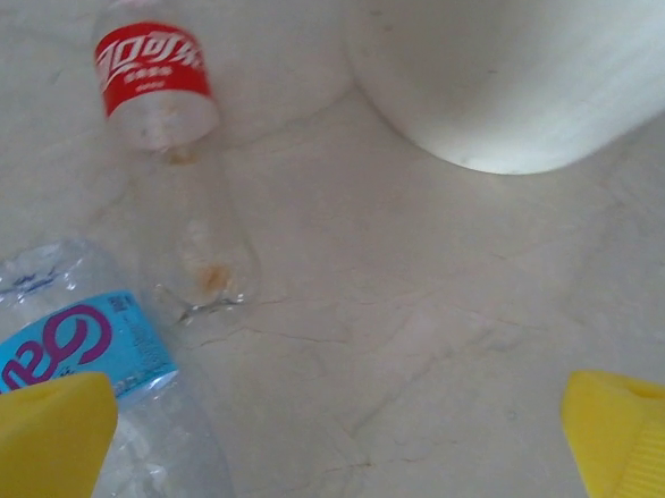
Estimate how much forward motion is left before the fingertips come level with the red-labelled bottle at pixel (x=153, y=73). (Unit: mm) 180mm
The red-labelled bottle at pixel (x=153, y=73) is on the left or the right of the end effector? left
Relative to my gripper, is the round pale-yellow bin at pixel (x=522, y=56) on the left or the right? right
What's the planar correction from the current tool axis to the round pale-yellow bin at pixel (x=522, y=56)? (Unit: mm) right: 76mm, up: 56mm
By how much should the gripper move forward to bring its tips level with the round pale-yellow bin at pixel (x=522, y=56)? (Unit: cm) 12.2cm
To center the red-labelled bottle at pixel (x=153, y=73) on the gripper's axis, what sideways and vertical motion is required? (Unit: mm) left: 96mm, up: 43mm
